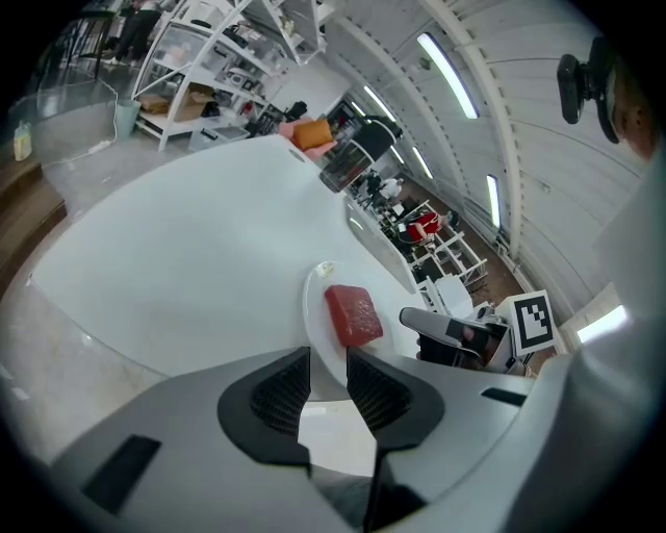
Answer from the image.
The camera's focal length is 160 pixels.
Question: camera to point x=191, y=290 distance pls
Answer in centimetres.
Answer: Somewhere near 8.0 centimetres.

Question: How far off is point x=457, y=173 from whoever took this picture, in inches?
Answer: Approximately 120.2 inches.

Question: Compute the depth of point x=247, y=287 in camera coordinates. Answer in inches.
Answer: That's 4.4 inches.

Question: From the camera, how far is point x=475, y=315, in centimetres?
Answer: Its depth is about 243.4 centimetres.

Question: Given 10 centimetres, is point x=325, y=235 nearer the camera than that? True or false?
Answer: false

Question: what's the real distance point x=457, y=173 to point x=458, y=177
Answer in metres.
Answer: Just about 0.126 metres.

